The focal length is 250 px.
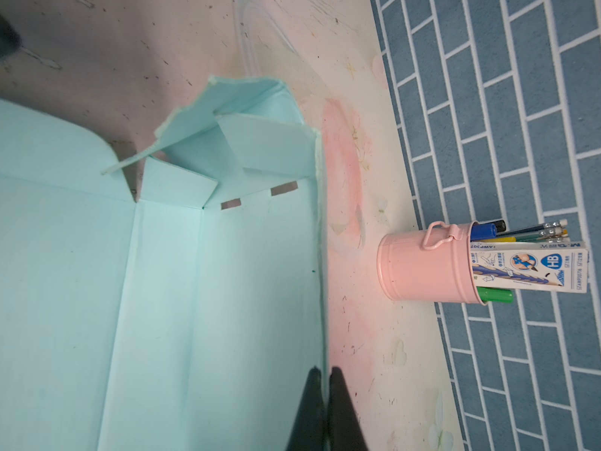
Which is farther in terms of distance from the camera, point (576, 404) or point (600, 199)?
point (576, 404)

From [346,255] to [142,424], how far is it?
228 millimetres

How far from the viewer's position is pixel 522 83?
33.7cm

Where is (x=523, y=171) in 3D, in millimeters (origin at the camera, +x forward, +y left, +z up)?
(349, -328, 74)

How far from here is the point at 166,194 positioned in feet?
0.54

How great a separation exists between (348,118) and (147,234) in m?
0.29

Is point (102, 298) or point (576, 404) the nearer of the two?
point (102, 298)

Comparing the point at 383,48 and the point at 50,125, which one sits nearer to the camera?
the point at 50,125

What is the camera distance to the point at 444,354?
1.525 feet

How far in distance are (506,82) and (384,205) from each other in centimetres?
23.7

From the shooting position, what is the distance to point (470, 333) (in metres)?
0.43

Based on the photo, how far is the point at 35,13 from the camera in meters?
0.16

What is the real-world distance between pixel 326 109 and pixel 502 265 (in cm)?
27.1

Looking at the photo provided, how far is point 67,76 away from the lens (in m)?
0.16

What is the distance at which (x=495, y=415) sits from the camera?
426 mm

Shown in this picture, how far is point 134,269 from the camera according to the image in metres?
0.16

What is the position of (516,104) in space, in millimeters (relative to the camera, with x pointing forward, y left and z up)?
(345, -310, 163)
